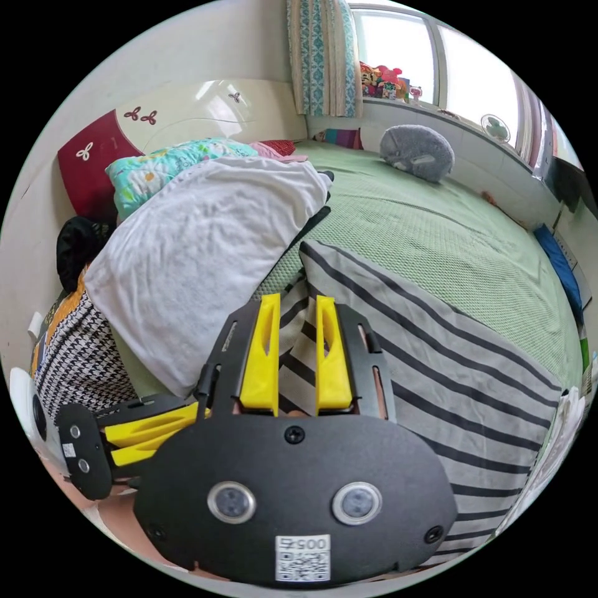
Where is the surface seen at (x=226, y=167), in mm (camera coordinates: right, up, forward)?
(-123, 221, 219)

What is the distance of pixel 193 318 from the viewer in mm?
163

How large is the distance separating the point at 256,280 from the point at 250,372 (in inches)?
5.41

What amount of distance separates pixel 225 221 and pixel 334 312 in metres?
0.18

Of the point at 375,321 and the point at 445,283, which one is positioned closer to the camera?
the point at 375,321

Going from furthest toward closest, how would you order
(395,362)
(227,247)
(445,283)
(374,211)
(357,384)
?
1. (374,211)
2. (445,283)
3. (227,247)
4. (395,362)
5. (357,384)

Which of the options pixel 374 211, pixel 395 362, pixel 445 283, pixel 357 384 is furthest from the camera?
pixel 374 211

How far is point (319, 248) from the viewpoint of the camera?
0.20 meters

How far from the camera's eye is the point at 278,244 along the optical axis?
0.20 metres

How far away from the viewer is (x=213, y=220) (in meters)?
0.19

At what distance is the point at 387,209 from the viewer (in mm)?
353

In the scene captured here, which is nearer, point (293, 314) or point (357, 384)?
point (357, 384)

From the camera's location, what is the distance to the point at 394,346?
16.4cm

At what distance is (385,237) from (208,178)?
0.33m

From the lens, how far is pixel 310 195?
0.677 ft

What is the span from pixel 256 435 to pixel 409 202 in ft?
1.88

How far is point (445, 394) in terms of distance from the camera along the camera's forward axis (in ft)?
0.42

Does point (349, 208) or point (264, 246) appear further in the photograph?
point (349, 208)

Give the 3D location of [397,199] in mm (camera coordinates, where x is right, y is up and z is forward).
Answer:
(269, 289, 395)

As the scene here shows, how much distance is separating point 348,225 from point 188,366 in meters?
0.34

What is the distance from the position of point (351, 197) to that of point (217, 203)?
33.4 cm

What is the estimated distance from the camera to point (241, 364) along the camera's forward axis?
7.1cm

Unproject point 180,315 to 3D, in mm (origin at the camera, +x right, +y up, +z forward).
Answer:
(-132, -15, 162)
